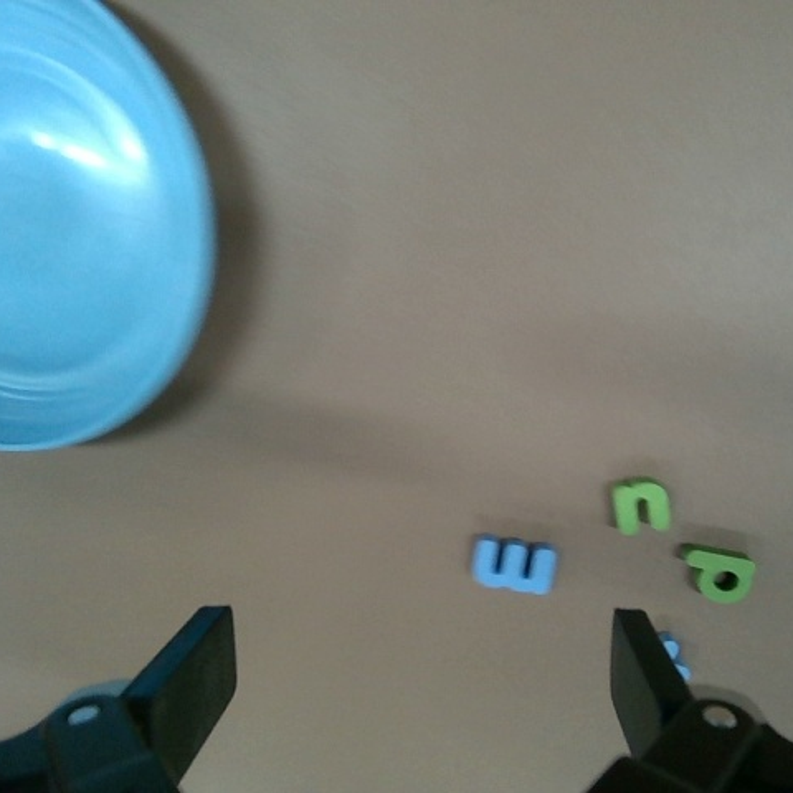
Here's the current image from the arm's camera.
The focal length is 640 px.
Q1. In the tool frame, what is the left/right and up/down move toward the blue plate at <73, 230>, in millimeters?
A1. Move 159 mm to the left and 127 mm up.

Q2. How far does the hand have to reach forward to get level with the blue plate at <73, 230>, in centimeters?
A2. Roughly 12.2 cm ahead of the tips.

